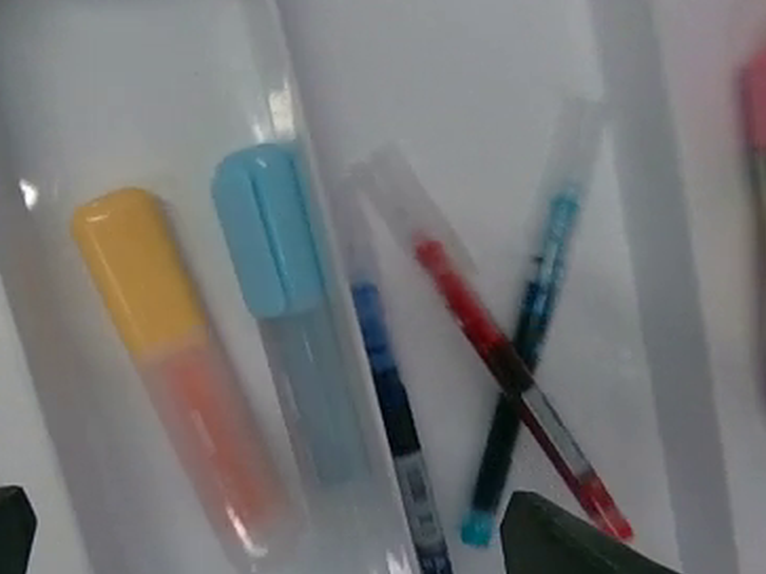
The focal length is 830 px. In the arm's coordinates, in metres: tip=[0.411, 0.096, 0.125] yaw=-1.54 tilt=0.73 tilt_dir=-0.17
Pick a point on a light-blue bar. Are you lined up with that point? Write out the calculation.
Light-blue bar: pixel (285, 315)
Where the gripper would land if lowered vertically: (219, 415)
Offset right in the picture ≈ 0.018 m
Offset up in the picture ≈ 0.029 m
Picture right, in the arm's axes = (cos(yaw), sin(yaw)) = (cos(-1.54), sin(-1.54)) = (0.031, -1.000)
Picture up, in the arm's axes = (-sin(yaw), cos(yaw)) = (1.000, 0.031)
Move = offset right · picture right + offset up · picture up = 0.018 · (0.031, -1.000) + 0.029 · (1.000, 0.031) = (0.030, -0.017) m
New position = tip + move = (0.411, 0.096) + (0.030, -0.017) = (0.441, 0.079) m
Length of the move = √(0.030² + (-0.017)²) = 0.034 m
Lined up (within 0.02 m)? 0.034 ≥ 0.02, so no
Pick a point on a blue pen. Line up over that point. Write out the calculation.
Blue pen: pixel (397, 433)
Where the gripper would land if lowered vertically: (219, 415)
Offset right in the picture ≈ 0.054 m
Offset up in the picture ≈ -0.007 m
Picture right, in the arm's axes = (cos(yaw), sin(yaw)) = (cos(-1.54), sin(-1.54)) = (0.031, -1.000)
Picture up, in the arm's axes = (-sin(yaw), cos(yaw)) = (1.000, 0.031)
Move = offset right · picture right + offset up · picture up = 0.054 · (0.031, -1.000) + (-0.007) · (1.000, 0.031) = (-0.005, -0.054) m
New position = tip + move = (0.411, 0.096) + (-0.005, -0.054) = (0.406, 0.042) m
Length of the move = √((-0.005)² + (-0.054)²) = 0.054 m
Lined up to begin with (within 0.02 m)? 0.054 ≥ 0.02, so no
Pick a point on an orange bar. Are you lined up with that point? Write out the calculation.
Orange bar: pixel (182, 368)
Where the gripper would land if lowered vertically: (219, 415)
Offset right in the picture ≈ -0.011 m
Offset up in the picture ≈ 0.014 m
Picture right, in the arm's axes = (cos(yaw), sin(yaw)) = (cos(-1.54), sin(-1.54)) = (0.031, -1.000)
Picture up, in the arm's axes = (-sin(yaw), cos(yaw)) = (1.000, 0.031)
Move = offset right · picture right + offset up · picture up = -0.011 · (0.031, -1.000) + 0.014 · (1.000, 0.031) = (0.014, 0.011) m
New position = tip + move = (0.411, 0.096) + (0.014, 0.011) = (0.425, 0.107) m
Length of the move = √(0.014² + 0.011²) = 0.018 m
Lined up (within 0.02 m)? 0.018 < 0.02, so yes
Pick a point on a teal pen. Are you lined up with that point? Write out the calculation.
Teal pen: pixel (532, 323)
Where the gripper would land if lowered vertically: (219, 415)
Offset right in the picture ≈ 0.096 m
Offset up in the picture ≈ 0.026 m
Picture right, in the arm's axes = (cos(yaw), sin(yaw)) = (cos(-1.54), sin(-1.54)) = (0.031, -1.000)
Picture up, in the arm's axes = (-sin(yaw), cos(yaw)) = (1.000, 0.031)
Move = offset right · picture right + offset up · picture up = 0.096 · (0.031, -1.000) + 0.026 · (1.000, 0.031) = (0.029, -0.095) m
New position = tip + move = (0.411, 0.096) + (0.029, -0.095) = (0.440, 0.001) m
Length of the move = √(0.029² + (-0.095)²) = 0.099 m
Lined up (within 0.02 m)? 0.099 ≥ 0.02, so no
